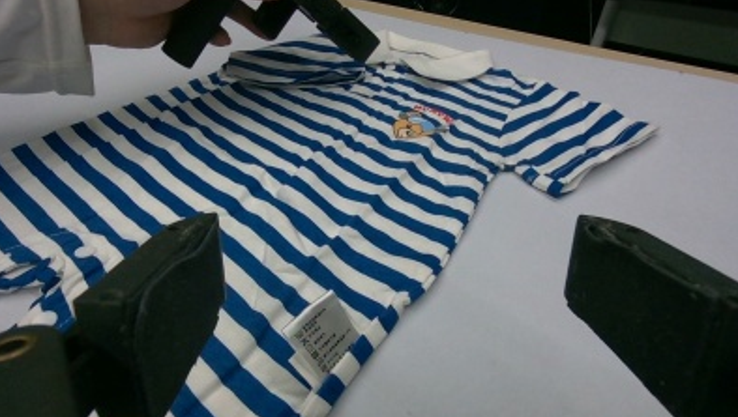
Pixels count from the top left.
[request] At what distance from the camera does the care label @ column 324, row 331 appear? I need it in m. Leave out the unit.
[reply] 0.154
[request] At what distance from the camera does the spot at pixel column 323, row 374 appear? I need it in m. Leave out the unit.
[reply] 0.151
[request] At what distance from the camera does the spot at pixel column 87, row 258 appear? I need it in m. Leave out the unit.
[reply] 0.192
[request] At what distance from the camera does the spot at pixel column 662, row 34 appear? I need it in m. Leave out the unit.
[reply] 1.361
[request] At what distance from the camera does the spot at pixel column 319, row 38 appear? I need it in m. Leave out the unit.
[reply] 0.370
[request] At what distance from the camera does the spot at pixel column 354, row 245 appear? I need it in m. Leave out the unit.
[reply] 0.206
